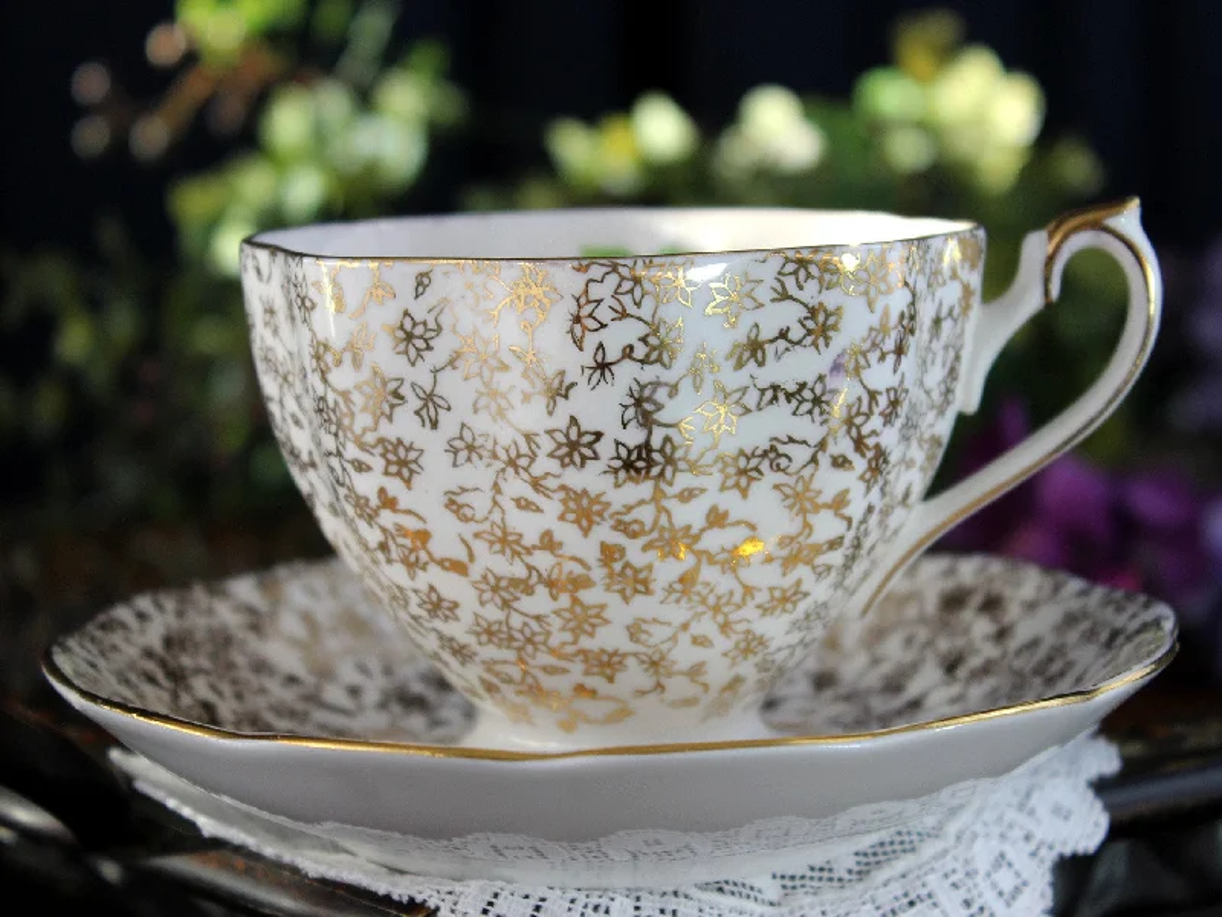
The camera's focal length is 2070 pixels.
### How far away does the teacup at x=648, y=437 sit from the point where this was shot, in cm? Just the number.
23.2

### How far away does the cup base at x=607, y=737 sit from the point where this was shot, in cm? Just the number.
26.3

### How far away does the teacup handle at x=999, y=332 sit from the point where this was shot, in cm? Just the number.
26.5

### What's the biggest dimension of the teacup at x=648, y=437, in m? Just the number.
0.099

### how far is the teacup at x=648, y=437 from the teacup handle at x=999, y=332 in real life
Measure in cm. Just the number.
5.8

